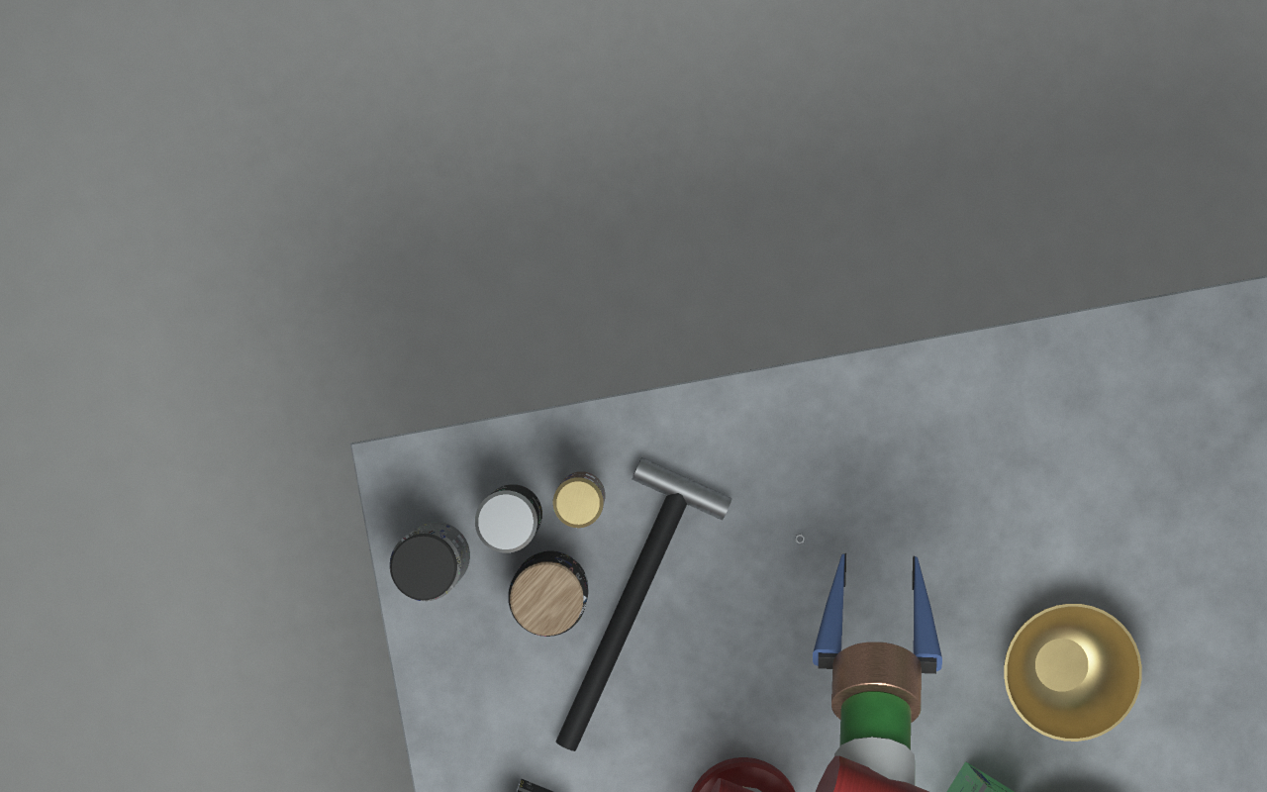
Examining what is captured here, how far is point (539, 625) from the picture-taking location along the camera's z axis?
6.640ft

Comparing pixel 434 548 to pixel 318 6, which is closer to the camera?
pixel 434 548

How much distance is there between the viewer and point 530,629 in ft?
6.641

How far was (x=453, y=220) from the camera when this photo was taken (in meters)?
3.043

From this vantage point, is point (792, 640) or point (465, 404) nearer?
point (792, 640)

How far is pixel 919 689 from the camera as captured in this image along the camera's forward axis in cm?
177.8

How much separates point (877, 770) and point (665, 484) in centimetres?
50.1

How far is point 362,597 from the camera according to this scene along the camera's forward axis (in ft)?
10.002

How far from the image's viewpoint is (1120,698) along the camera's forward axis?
2096 mm

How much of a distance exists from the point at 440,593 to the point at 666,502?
28.0 centimetres

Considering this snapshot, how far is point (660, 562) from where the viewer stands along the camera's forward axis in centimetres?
211.7

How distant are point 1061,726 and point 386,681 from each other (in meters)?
1.288

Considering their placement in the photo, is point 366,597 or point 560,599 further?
point 366,597

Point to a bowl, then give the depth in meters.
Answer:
[1072, 672], 2.128 meters

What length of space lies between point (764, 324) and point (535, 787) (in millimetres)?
1124

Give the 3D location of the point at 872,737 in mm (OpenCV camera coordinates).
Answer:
(216, 309, 1728)

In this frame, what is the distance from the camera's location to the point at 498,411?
3046 millimetres

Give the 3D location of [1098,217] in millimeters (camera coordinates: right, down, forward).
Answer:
(741, -285, 3042)
